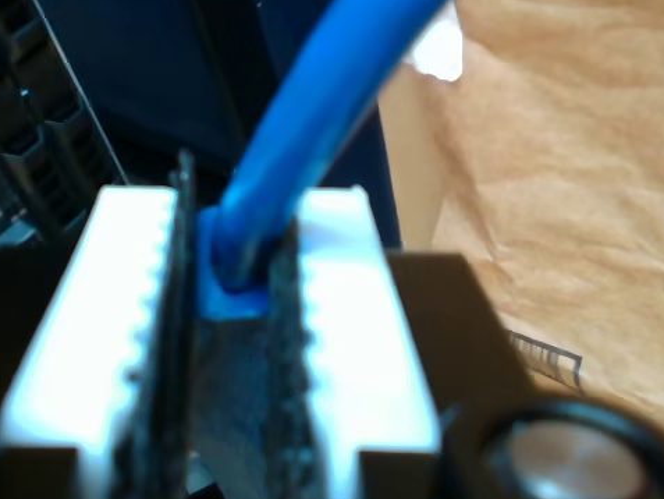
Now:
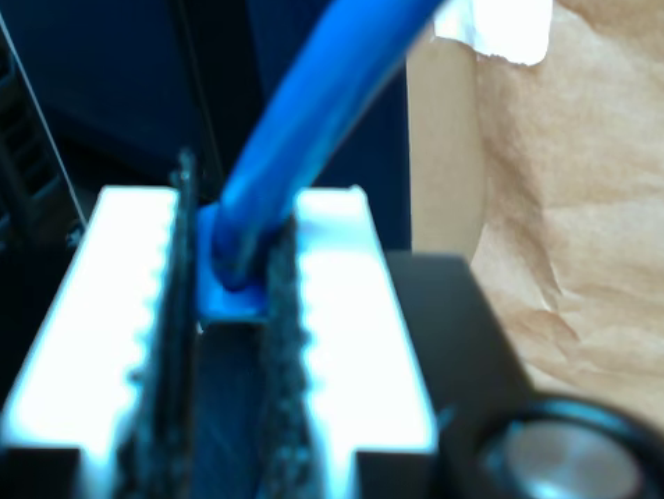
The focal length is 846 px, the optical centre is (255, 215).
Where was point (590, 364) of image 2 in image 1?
[527, 300]
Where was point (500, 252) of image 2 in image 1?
[456, 218]
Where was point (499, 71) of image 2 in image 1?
[433, 85]
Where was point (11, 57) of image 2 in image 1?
[79, 96]
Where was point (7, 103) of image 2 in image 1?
[78, 131]
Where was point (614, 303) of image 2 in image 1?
[535, 252]
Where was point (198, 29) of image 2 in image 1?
[222, 54]
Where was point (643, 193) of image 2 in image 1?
[542, 170]
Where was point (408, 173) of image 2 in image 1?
[386, 160]
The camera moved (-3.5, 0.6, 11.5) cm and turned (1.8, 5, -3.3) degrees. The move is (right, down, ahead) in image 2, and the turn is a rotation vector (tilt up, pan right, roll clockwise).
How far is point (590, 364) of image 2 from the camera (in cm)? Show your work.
Match in image 1: (527, 300)
Lens distortion: small
With the camera's turn undone = (527, 300) rotated by (-1.8, -5, 3.3) degrees = (443, 338)
Parallax in x = 443 - 590 = -147 px
Pixels from centre = 443 - 255 = 188 px
Depth = (focal length * move right - pixels from centre * move ahead) / parallax = (846 * (-3.5) - 188 * 11.5) / (-147) = (-2961 - 2162) / (-147) = -5123 / (-147) = 34.9 cm
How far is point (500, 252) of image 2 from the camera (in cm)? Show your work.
Match in image 1: (456, 218)
Lens distortion: small
With the camera's turn undone = (456, 218) rotated by (-1.8, -5, 3.3) degrees = (378, 254)
Parallax in x = 378 - 500 = -122 px
Pixels from centre = 378 - 255 = 123 px
Depth = (focal length * move right - pixels from centre * move ahead) / parallax = (846 * (-3.5) - 123 * 11.5) / (-122) = (-2961 - 1414.5) / (-122) = -4375.5 / (-122) = 35.9 cm
